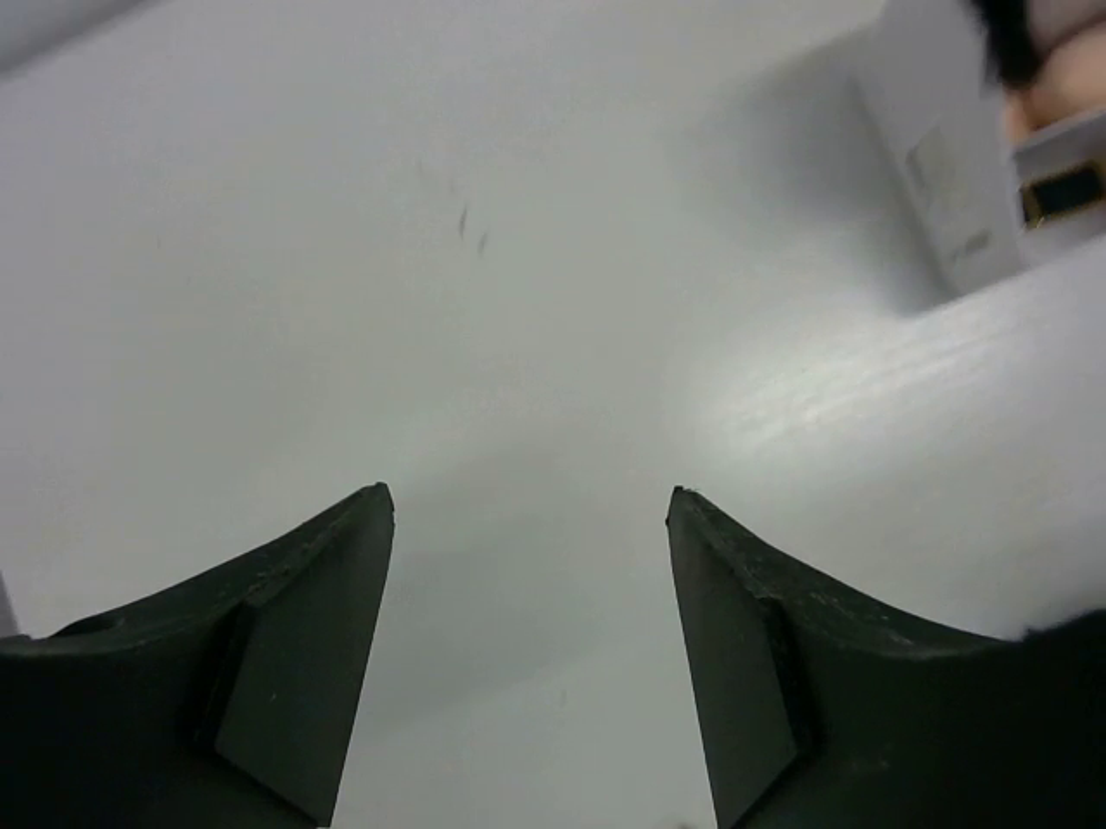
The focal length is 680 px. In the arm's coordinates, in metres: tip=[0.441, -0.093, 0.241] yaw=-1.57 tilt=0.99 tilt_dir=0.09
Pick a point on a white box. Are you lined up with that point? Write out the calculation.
White box: pixel (935, 104)
Where the gripper would land if lowered vertically: (601, 495)
Offset right in the picture ≈ 0.159 m
Offset up in the picture ≈ 0.173 m
Picture right, in the arm's axes = (cos(yaw), sin(yaw)) = (cos(-1.57), sin(-1.57)) = (0.001, -1.000)
Picture up, in the arm's axes = (-sin(yaw), cos(yaw)) = (1.000, 0.001)
Move = offset right × picture right + offset up × picture up = 0.159 × (0.001, -1.000) + 0.173 × (1.000, 0.001) = (0.173, -0.159) m
Goal = tip + move = (0.441, -0.093) + (0.173, -0.159) = (0.614, -0.252) m
Distance to move = √(0.173² + (-0.159)²) = 0.235 m
Lined up (within 0.02 m)? 0.235 ≥ 0.02, so no
